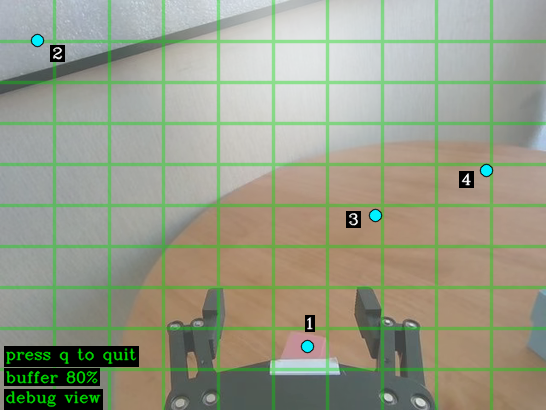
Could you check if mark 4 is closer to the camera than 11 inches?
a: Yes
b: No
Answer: b
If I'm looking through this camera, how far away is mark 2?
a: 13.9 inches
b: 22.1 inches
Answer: a
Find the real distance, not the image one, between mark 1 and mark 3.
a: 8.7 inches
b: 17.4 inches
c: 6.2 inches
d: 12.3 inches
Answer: a
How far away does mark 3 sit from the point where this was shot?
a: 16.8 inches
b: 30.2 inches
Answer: a
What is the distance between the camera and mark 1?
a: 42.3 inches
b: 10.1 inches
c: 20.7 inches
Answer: b
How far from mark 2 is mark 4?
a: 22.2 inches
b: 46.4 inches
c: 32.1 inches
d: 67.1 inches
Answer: a
